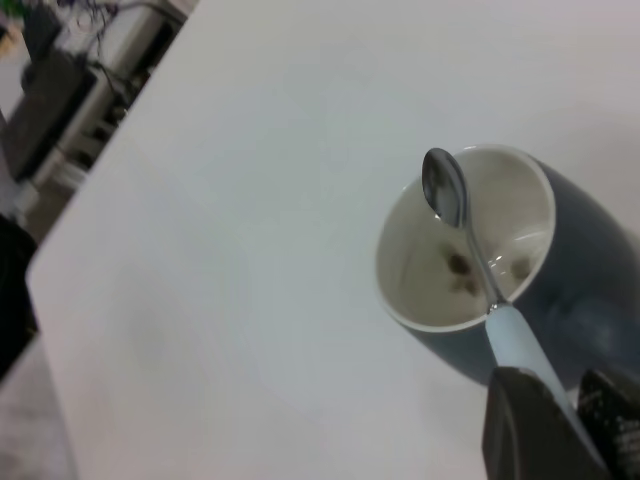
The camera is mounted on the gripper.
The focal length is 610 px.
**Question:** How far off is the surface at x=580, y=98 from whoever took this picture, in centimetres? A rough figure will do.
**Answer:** Roughly 32 centimetres.

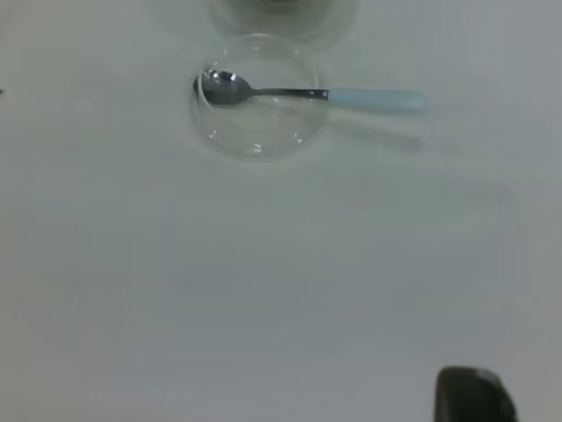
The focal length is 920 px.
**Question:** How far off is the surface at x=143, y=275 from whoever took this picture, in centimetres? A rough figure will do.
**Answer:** Roughly 50 centimetres.

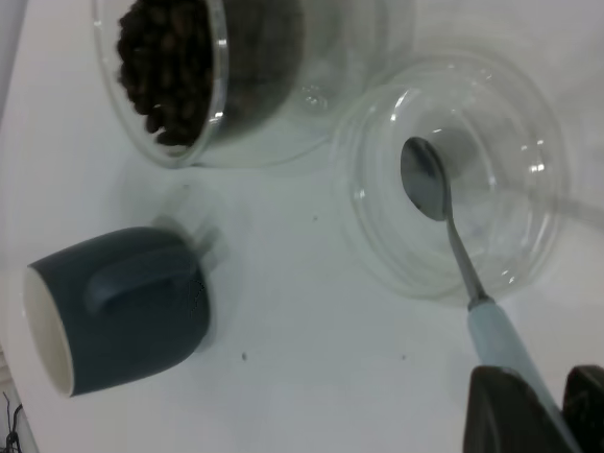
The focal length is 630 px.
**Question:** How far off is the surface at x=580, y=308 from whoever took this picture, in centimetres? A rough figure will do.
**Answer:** Roughly 20 centimetres.

